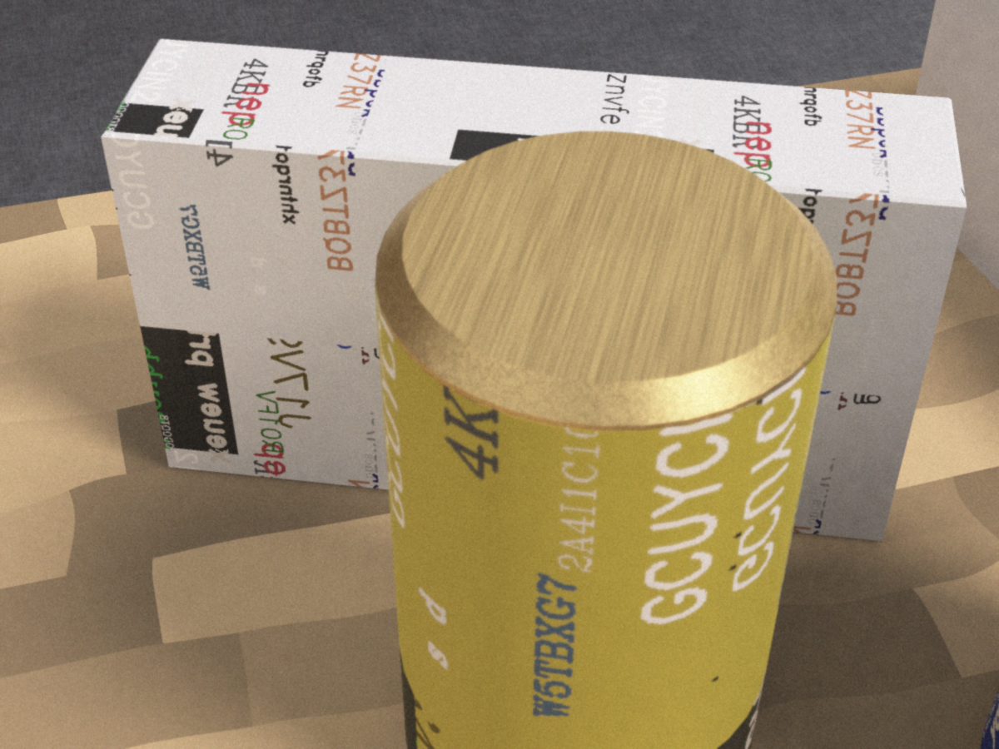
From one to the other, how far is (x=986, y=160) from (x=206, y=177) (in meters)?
0.21

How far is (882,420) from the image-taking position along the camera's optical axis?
313mm

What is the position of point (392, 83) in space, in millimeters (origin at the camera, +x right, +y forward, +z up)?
(-21, 306, 58)

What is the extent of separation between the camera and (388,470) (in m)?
0.24

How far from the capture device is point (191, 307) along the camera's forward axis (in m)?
0.32

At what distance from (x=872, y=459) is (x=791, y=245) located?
0.380 ft

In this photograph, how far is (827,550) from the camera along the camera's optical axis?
0.34 metres

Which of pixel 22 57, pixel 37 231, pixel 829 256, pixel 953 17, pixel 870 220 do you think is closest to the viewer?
pixel 829 256

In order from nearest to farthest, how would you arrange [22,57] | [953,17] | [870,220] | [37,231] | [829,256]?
[829,256] < [870,220] < [953,17] < [37,231] < [22,57]

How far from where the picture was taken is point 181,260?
0.31 m

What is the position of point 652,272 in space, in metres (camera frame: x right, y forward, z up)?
(0.021, 0.213, 0.014)

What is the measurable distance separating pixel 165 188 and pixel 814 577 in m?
0.16

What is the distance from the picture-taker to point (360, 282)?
308mm

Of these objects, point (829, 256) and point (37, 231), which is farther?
point (37, 231)

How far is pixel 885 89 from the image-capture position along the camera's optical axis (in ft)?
1.56

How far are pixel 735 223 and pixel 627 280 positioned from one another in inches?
0.83

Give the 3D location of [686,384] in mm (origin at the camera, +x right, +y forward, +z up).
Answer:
(24, 197, -1)

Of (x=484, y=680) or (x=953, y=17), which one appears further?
(x=953, y=17)

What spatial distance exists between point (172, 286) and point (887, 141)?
14.6 cm

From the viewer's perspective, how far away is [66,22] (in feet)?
6.76

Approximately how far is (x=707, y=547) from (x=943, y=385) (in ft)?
0.59

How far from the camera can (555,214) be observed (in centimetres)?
22.3
